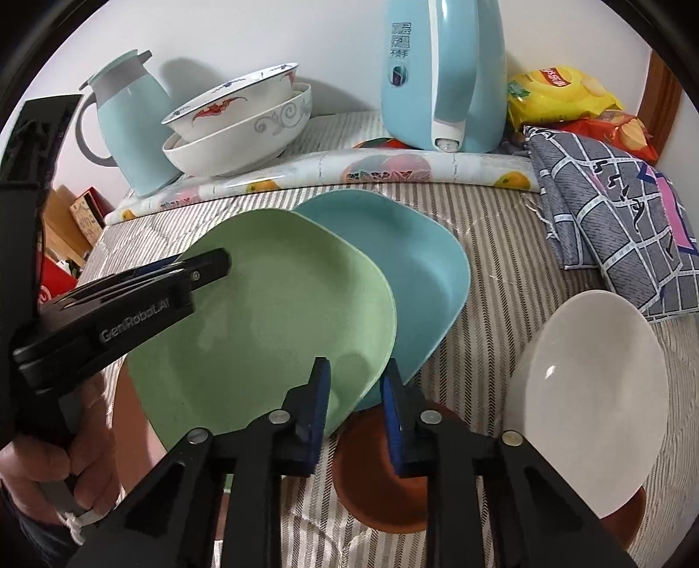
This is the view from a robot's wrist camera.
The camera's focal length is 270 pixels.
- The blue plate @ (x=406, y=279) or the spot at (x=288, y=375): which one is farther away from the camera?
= blue plate @ (x=406, y=279)
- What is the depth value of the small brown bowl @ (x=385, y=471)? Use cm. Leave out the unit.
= 12
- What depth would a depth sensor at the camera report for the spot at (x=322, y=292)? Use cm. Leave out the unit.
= 14
